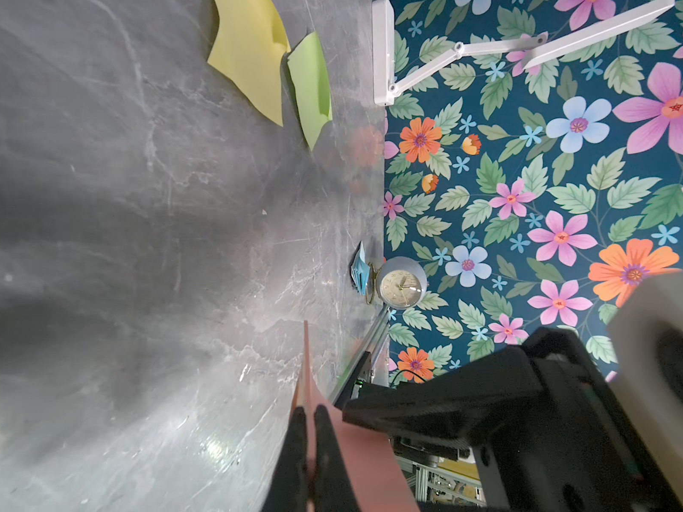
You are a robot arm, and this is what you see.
Does the spot at (502, 142) or the spot at (196, 236) sit farther from the camera?
A: the spot at (502, 142) B: the spot at (196, 236)
Answer:
A: the spot at (502, 142)
Give me the range from the camera to the spot at (129, 276).
A: 12.0cm B: 6.1cm C: 23.9cm
Answer:
A: 12.0cm
If I'm looking through this camera, how far away is the spot at (632, 471)?
A: 4.7cm B: 17.4cm C: 9.1cm
Answer:
C: 9.1cm
